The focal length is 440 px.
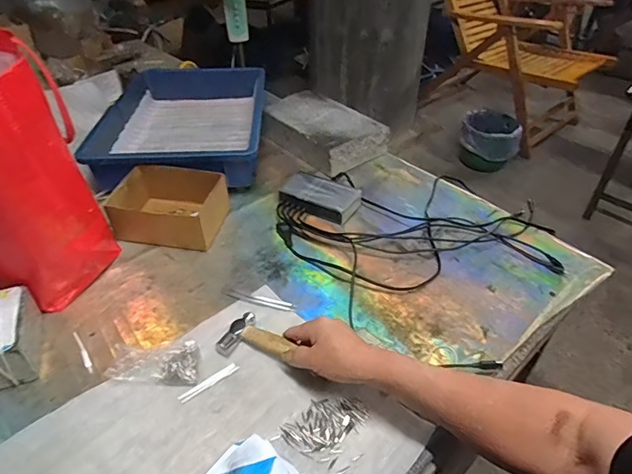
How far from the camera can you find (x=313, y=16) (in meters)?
1.610

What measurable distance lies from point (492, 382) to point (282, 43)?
2039mm

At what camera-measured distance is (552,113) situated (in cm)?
194.7

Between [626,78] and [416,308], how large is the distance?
6.342 feet

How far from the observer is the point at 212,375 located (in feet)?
1.697

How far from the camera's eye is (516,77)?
5.500 ft

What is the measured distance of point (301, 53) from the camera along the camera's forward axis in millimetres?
2102

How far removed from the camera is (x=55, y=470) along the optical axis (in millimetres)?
441

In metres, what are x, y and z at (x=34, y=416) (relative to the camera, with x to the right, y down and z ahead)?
(-0.300, 0.192, 0.485)

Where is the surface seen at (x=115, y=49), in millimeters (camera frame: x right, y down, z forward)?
(-579, -541, 1304)

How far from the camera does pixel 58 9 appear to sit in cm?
111.2

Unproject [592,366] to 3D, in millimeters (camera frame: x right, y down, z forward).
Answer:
(686, 320, 1078)

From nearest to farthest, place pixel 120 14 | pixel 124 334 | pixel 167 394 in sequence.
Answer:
pixel 167 394 < pixel 124 334 < pixel 120 14

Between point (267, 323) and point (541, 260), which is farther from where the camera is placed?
point (541, 260)

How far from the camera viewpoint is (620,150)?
1.768 meters

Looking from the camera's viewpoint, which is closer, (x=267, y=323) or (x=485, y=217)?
(x=267, y=323)

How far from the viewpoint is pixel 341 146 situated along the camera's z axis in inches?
31.59

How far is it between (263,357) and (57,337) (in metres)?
0.263

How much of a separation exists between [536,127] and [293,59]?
117.5 cm

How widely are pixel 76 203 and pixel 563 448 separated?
57.8cm

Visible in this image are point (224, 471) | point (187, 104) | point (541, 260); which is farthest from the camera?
point (187, 104)

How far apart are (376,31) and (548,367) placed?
46.82 inches

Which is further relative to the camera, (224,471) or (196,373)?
(196,373)
